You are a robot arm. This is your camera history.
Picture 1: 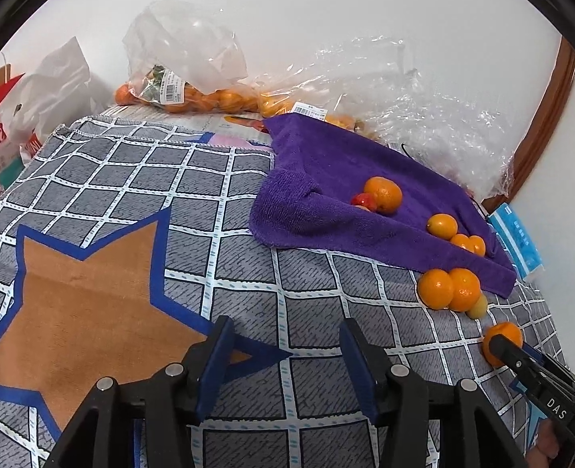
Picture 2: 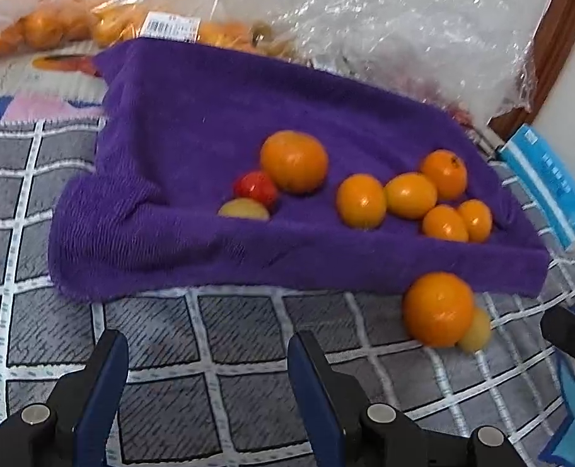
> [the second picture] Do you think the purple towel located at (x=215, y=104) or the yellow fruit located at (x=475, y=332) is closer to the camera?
the yellow fruit
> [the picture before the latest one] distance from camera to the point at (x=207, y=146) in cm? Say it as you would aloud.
twenty-four centimetres
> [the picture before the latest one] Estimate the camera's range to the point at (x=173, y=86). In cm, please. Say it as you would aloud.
twenty-six centimetres
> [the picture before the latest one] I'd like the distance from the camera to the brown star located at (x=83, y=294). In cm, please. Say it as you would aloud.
nine centimetres
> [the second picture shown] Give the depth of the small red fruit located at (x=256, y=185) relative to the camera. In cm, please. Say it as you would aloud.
twenty centimetres
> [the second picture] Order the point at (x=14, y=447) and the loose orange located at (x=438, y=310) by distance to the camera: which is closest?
the point at (x=14, y=447)
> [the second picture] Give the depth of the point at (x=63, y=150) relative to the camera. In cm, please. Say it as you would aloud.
nineteen centimetres
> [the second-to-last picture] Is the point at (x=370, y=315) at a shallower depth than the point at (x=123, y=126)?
yes
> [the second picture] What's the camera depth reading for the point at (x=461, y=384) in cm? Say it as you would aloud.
nineteen centimetres
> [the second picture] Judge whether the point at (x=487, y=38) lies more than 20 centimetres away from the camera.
yes
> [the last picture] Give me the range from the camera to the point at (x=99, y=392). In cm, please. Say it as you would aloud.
eight centimetres
